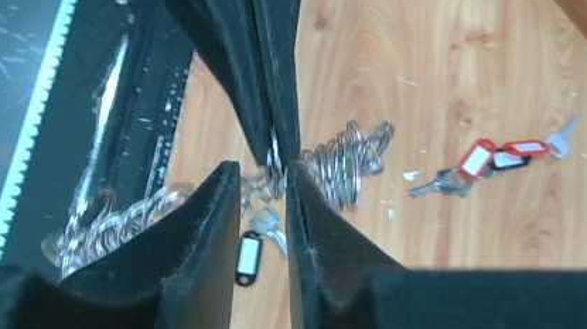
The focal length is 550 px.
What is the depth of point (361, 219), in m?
0.513
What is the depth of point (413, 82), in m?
0.555
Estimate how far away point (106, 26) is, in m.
0.517
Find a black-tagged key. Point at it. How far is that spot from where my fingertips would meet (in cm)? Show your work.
Where the fingertips would meet: at (261, 177), depth ~ 14.9 cm
Black-tagged key: at (249, 257), depth ~ 48.9 cm
Forward = object depth - fingertip depth = 48.9 - 14.9 = 34.0 cm
Right of the fingertips ~ -2.6 cm
Down from the fingertips ~ 11.6 cm
Straight-line distance = sqrt(forward**2 + right**2 + down**2) = sqrt(34.0**2 + (-2.6)**2 + 11.6**2) = 36.0 cm
